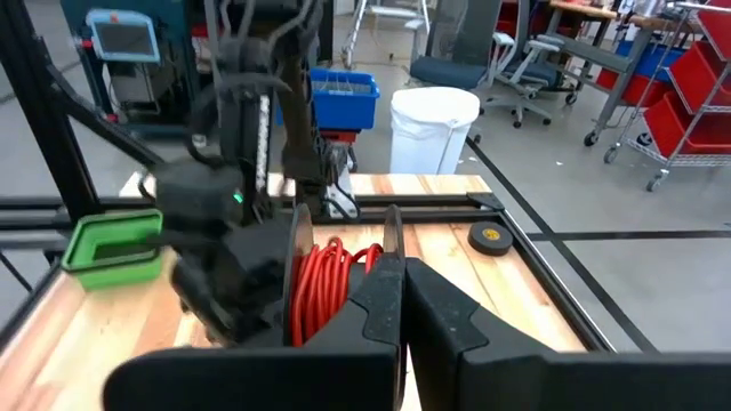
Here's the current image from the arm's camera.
Could you estimate how far the point at (655,110) is from the camera in centimetres? No need to be exact. Don't use digits. Two hundred sixty-seven centimetres.
how about the point at (290,150), is it farther than 28 centimetres from the camera
Reply YES or NO. YES.
So how far is the point at (167,46) from the point at (290,150) in centimetres? No need to be exact. Don't use digits. Two hundred eleven centimetres.
Can you estimate how far the point at (543,61) is from the point at (655,110) in centimetres? No need to be exact. Don't use digits. One hundred thirteen centimetres.
In this image, is the point at (544,142) over 500 centimetres away from the camera? Reply YES or NO. NO.
The point at (543,61) — depth in centimetres? No need to be exact. Don't use digits. Three hundred forty-seven centimetres.
